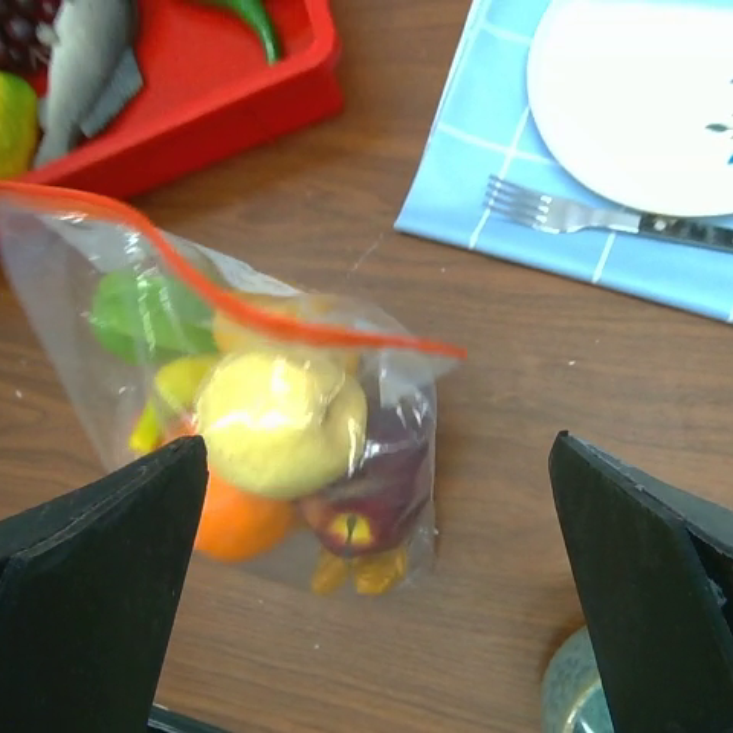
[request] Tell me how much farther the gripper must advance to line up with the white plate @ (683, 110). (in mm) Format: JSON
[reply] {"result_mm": 293}
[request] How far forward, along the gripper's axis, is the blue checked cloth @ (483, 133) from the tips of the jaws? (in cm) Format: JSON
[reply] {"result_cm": 31}
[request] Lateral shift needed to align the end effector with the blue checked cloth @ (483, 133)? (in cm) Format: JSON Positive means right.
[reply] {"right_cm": 7}
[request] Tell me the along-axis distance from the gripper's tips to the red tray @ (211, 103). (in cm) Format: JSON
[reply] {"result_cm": 30}
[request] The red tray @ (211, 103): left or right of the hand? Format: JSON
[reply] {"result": "left"}
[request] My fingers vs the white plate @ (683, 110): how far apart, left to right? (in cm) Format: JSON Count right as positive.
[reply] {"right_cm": 19}
